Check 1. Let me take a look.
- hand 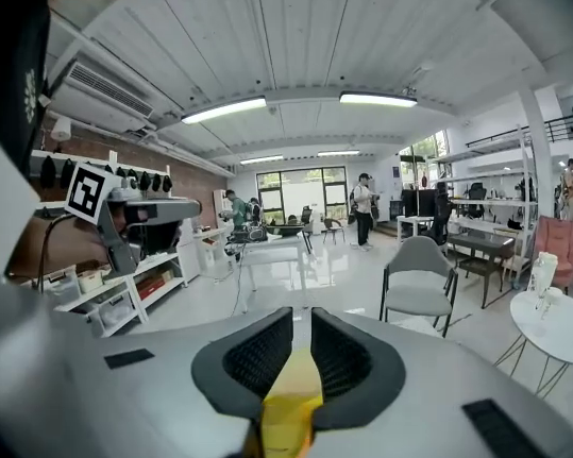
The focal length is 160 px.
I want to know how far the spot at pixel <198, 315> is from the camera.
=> Around 1.75 m.
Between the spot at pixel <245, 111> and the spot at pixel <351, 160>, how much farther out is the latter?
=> Around 2.19 m.
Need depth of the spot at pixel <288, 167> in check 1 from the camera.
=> Around 4.70 m.
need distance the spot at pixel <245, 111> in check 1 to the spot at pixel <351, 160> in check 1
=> Around 3.57 m.
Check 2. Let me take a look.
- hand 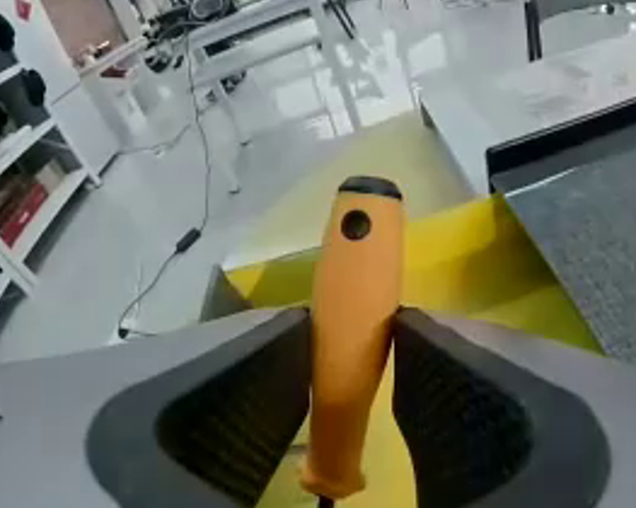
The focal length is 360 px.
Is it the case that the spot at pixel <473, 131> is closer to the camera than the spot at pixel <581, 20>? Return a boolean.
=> True
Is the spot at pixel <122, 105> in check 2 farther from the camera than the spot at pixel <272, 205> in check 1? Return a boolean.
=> False
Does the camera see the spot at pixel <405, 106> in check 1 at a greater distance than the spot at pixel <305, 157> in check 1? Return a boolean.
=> False
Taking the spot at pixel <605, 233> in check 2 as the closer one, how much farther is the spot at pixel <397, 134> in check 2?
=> Around 0.24 m.
